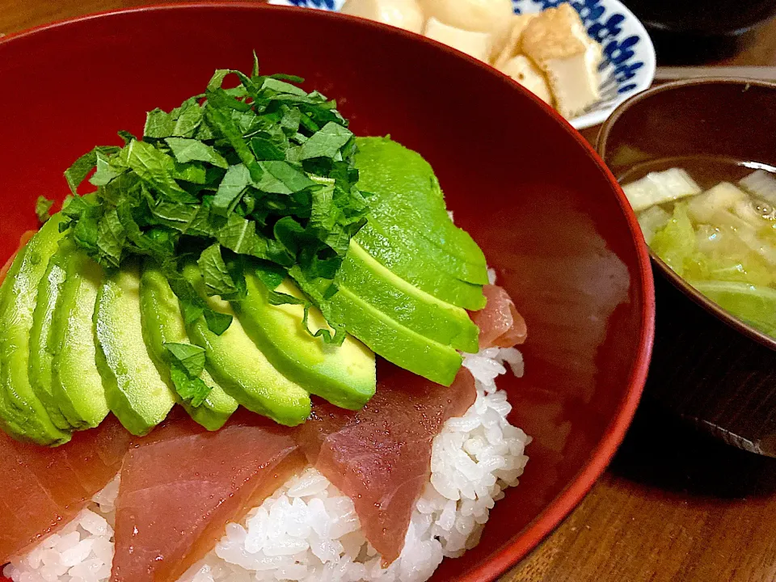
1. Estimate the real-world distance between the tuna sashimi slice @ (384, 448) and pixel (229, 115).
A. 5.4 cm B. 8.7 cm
B. 8.7 cm
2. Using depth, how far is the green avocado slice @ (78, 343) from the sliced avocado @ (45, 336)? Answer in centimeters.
0.9 cm.
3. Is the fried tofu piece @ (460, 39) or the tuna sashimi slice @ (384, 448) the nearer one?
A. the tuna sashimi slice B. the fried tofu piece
A. the tuna sashimi slice
